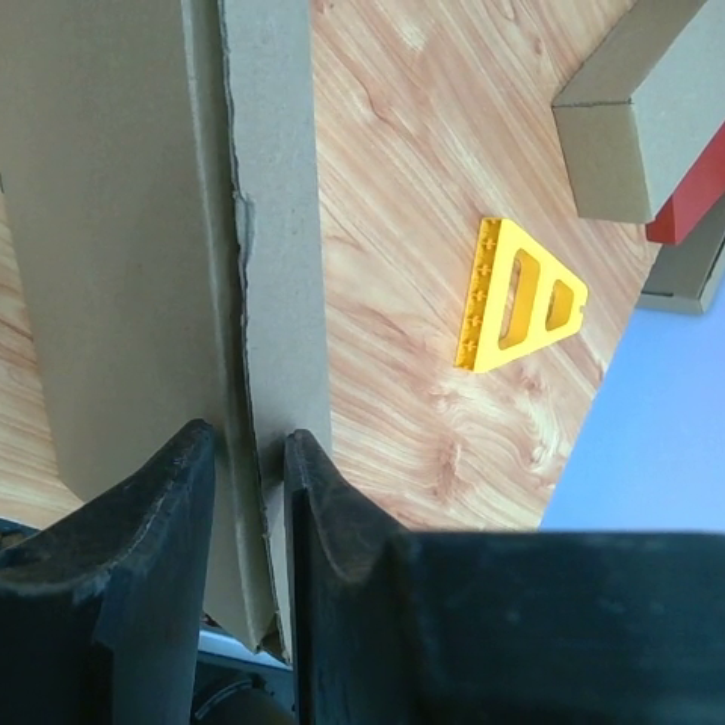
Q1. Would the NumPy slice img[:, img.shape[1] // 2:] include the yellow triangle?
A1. yes

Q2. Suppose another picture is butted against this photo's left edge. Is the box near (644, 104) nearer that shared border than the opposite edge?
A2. no

